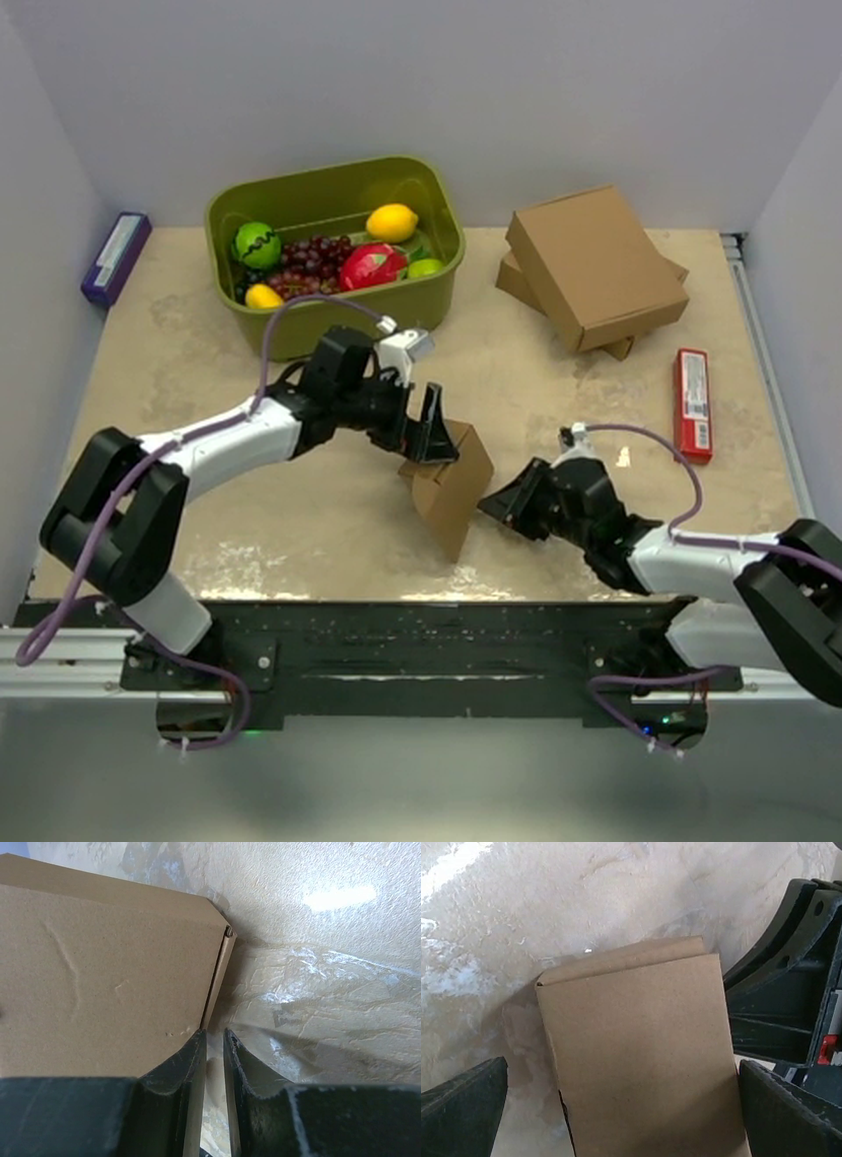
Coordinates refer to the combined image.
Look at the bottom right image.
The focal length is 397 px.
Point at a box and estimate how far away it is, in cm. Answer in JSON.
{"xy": [636, 1058], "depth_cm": 13.0}
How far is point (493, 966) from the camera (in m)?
0.214
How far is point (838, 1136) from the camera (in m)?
0.077
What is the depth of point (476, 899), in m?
0.209
